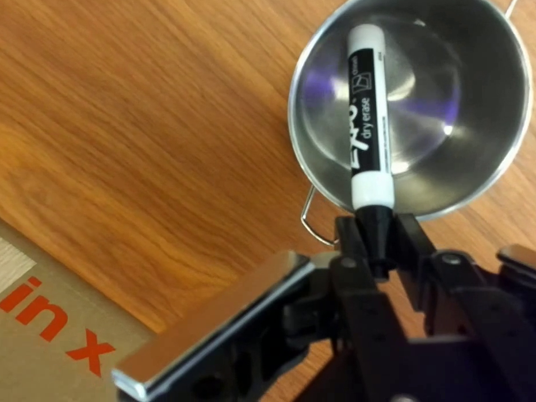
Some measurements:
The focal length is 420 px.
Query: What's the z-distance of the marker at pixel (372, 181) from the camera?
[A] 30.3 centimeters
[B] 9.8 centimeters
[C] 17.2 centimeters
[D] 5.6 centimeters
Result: C
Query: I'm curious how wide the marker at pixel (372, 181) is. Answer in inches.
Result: 0.6 inches.
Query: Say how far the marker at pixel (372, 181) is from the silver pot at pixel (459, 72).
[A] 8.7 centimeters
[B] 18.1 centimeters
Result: A
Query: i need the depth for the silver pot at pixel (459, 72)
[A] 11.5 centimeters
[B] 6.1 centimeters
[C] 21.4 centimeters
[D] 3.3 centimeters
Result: C
